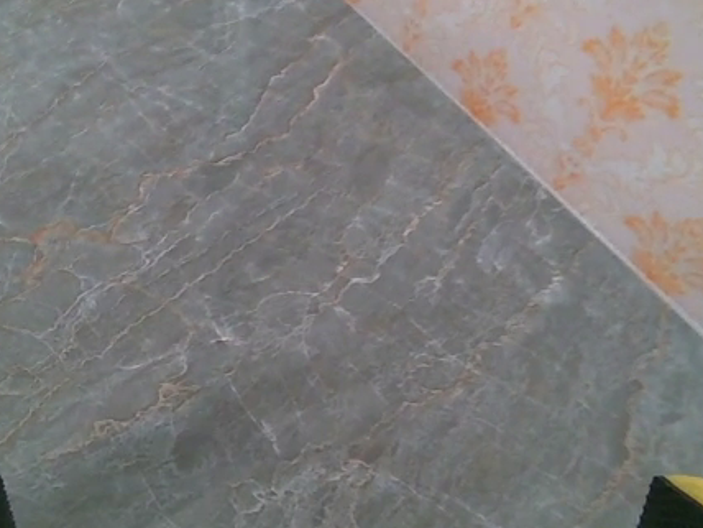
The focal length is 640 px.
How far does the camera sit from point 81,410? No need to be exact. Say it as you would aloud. twenty-one centimetres
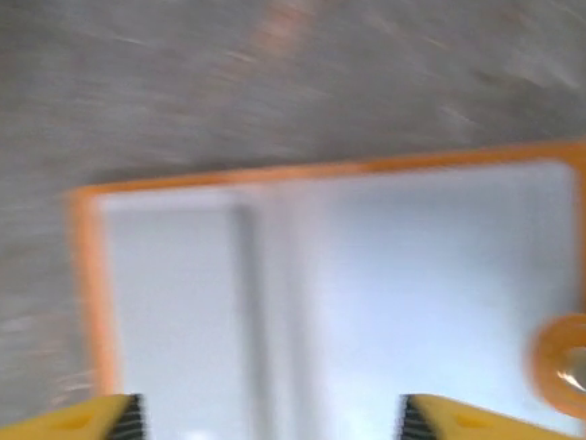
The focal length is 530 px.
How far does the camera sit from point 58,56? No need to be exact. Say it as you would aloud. eighteen centimetres
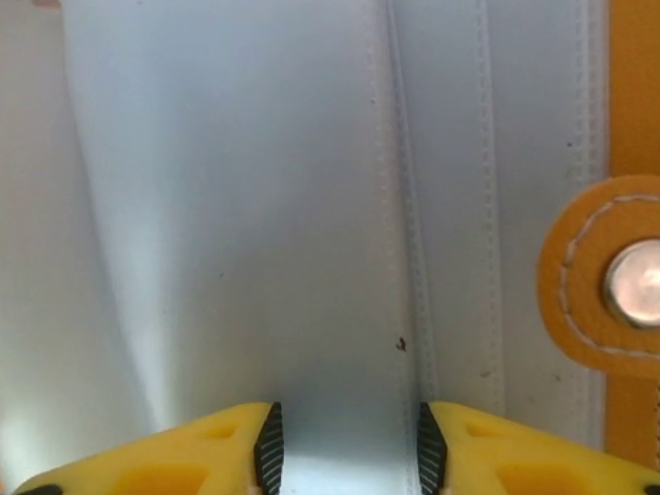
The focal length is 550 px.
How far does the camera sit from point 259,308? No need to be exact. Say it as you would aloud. ten centimetres
